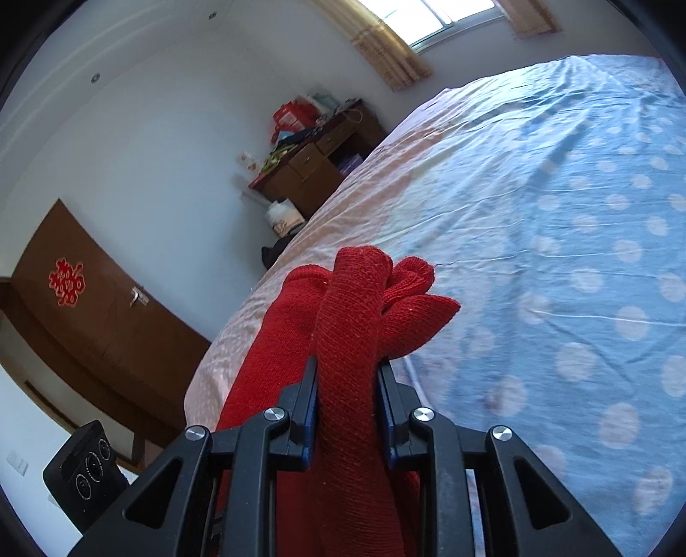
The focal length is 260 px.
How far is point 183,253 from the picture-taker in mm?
1607

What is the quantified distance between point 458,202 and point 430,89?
189.6 centimetres

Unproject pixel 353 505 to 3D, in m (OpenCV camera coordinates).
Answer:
(0.003, 0.073, 0.069)

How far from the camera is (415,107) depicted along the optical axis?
164.9 cm

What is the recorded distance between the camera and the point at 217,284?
177.6 cm

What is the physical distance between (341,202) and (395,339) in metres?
0.476

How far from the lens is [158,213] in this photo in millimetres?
1467

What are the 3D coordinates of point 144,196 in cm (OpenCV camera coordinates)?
(-144.3, -71.7, 138.6)

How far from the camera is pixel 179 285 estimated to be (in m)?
1.601

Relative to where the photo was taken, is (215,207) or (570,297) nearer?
(570,297)

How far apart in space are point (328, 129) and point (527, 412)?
2.013 meters

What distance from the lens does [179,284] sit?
159.8 centimetres

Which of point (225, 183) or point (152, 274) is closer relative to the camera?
point (152, 274)

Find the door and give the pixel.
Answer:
(86, 317)

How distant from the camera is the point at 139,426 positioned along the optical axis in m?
1.341

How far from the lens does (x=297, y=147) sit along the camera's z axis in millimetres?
1503

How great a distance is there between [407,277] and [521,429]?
11.2 cm

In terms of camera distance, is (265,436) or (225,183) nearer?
(265,436)
